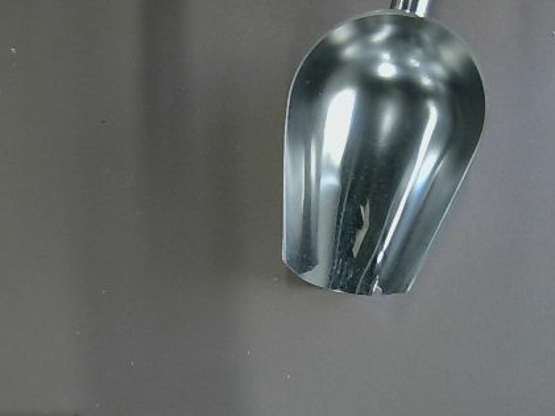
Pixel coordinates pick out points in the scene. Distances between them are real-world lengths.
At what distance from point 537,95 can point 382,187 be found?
102 millimetres

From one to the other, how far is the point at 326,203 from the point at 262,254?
0.165 ft

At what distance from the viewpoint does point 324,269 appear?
12.81 inches

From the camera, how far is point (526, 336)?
33.1 cm

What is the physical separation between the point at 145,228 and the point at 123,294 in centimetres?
4.0

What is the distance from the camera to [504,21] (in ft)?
1.092

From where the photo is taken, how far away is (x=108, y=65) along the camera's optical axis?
1.140ft

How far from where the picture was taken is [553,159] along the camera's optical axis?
13.02 inches

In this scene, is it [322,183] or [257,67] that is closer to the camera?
[322,183]

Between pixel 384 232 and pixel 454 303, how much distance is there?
0.203ft

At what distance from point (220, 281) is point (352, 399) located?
3.93 inches

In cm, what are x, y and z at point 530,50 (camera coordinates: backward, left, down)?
(-33.2, -13.6, -8.5)

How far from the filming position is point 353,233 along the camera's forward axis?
1.044 feet

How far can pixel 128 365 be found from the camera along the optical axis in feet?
1.133

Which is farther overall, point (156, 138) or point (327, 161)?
point (156, 138)

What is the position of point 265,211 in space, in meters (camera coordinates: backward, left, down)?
(-0.341, 0.007, 0.002)

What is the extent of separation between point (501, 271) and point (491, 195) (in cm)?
4.2

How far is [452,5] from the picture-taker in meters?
0.335

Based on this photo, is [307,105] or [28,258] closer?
[307,105]

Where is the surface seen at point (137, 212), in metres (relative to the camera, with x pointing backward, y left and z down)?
(-0.346, 0.079, 0.003)

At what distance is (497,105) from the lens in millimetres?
333
